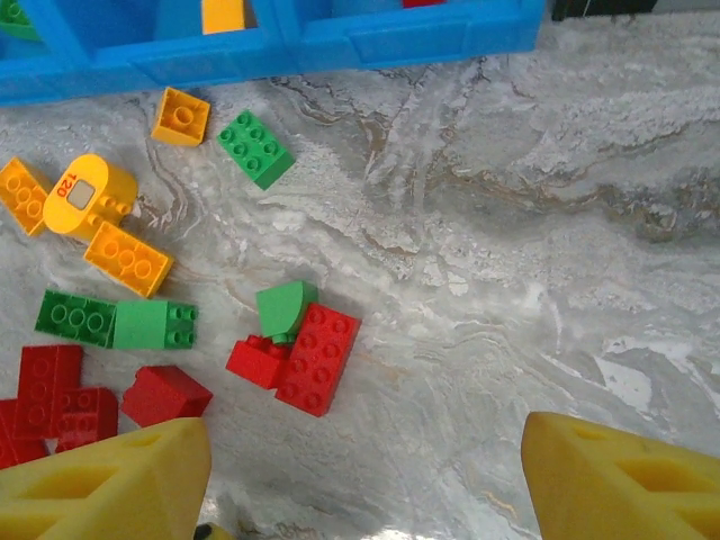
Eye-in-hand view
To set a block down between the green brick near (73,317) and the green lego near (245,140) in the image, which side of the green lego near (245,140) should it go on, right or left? Left.
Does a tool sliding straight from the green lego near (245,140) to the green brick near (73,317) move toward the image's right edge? No.
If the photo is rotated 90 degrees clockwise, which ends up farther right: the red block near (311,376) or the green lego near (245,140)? The green lego.
